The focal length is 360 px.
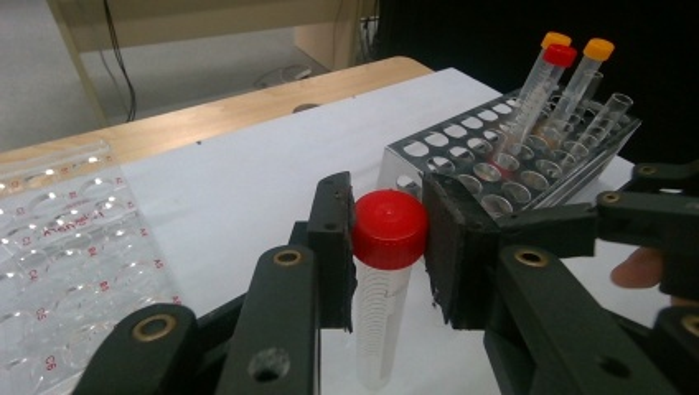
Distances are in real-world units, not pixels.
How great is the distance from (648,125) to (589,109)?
0.630m

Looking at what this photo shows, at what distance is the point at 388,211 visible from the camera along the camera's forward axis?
8.9cm

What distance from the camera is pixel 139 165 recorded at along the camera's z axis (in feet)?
1.058

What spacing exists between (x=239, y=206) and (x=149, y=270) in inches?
5.23

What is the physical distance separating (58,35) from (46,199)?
8.343ft

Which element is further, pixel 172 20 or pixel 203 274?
pixel 172 20

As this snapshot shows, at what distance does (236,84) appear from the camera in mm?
1810

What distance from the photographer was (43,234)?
181mm

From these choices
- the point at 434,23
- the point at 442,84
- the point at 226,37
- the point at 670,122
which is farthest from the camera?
the point at 226,37

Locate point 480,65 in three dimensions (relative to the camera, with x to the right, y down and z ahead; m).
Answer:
(0.424, -0.420, 1.133)

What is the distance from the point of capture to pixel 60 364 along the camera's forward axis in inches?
5.49

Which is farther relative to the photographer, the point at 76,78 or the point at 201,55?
the point at 201,55

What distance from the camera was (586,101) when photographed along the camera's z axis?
13.45 inches

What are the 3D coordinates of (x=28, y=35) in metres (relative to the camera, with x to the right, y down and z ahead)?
(-1.784, -0.905, 1.990)

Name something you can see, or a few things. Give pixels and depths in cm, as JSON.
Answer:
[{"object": "red cap", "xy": [389, 227], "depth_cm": 8.5}]

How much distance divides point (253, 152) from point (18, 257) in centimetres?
20.9

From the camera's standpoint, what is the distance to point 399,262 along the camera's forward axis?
0.085 m

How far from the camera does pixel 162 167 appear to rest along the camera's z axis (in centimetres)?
32.5
